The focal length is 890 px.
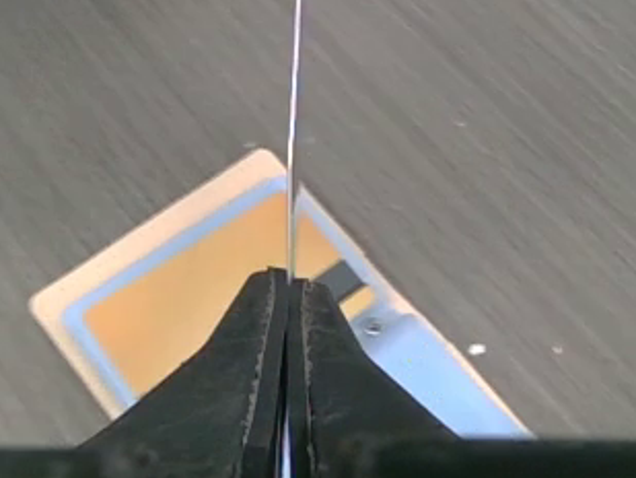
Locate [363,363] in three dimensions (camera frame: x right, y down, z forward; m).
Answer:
(0.005, 0.014, 0.104)

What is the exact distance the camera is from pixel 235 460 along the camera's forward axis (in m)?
0.07

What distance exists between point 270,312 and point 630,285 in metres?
0.24

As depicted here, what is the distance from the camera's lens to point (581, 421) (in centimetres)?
30.6

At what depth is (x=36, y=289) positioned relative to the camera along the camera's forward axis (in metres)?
0.31

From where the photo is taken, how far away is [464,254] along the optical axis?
331 mm

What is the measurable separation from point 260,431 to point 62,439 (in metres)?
0.22

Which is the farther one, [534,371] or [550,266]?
[550,266]

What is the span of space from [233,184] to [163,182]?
0.03 meters

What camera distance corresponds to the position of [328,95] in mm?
359

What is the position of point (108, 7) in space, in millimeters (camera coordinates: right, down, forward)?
(-88, -97, 368)

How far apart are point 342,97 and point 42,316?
145 mm

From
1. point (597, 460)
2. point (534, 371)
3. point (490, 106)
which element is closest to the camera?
point (597, 460)

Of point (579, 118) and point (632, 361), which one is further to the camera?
point (579, 118)

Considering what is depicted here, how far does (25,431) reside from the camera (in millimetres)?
284

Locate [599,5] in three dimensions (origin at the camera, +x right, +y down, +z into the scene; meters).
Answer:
(0.127, -0.106, 0.399)

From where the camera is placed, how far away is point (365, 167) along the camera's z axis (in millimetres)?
345

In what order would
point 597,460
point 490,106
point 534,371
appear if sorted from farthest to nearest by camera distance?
point 490,106
point 534,371
point 597,460

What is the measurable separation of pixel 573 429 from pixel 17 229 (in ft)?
0.67

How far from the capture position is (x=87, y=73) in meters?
0.35

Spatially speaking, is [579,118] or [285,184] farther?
[579,118]

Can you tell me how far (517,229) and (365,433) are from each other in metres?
0.27

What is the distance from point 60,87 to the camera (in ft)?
1.14
